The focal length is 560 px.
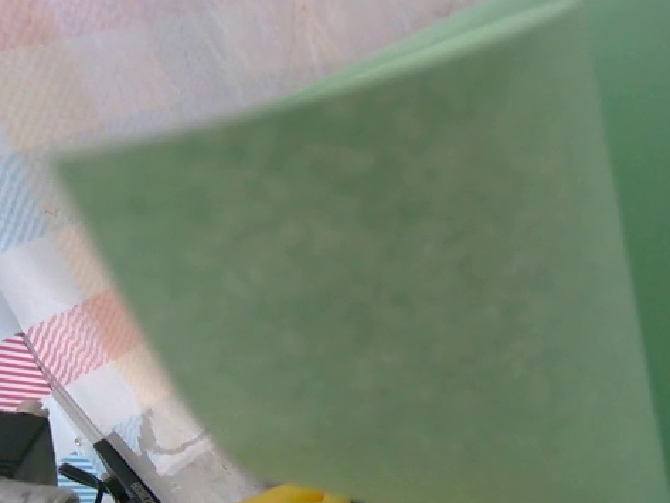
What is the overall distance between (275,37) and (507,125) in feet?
0.115

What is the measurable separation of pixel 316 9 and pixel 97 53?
6.5 cm

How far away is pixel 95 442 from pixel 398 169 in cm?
48.4

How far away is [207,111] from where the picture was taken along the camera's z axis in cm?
9.0

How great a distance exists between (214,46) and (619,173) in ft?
0.192

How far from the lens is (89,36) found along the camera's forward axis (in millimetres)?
107

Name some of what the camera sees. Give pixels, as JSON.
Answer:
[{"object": "mint-green paper", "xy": [388, 295]}]

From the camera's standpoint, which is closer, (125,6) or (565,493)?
(565,493)

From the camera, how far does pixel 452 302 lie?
0.053m

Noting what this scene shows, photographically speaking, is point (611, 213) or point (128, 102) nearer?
point (611, 213)

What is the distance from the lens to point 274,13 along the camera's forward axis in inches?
2.66

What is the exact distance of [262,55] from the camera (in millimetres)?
73

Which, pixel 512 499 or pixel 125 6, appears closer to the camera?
pixel 512 499

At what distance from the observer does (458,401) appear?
0.057 m

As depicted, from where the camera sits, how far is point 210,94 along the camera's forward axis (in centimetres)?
8.7

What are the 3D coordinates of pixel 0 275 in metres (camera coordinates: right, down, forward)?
(-0.265, 0.020, 0.455)

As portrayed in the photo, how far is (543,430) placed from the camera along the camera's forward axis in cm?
5.5

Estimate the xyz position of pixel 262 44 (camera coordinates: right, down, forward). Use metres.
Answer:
(-0.009, -0.026, 0.072)
